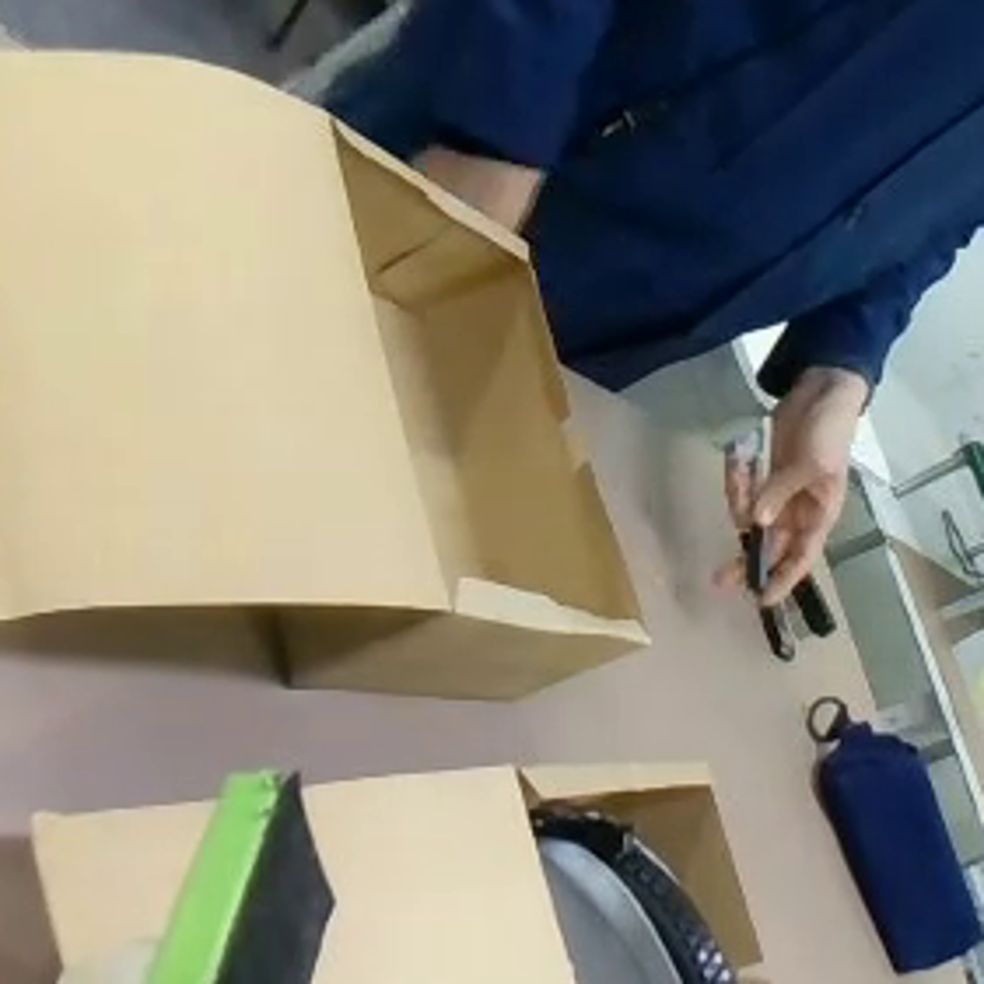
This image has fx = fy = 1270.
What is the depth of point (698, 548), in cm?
98.5
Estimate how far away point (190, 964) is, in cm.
10.3
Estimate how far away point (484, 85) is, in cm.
69.5
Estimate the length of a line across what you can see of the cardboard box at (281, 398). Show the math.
Physical size ≈ 23.4 cm
Opposite edges: (281, 96), (281, 642)
Size in pixels = 642 − 96 = 546 px
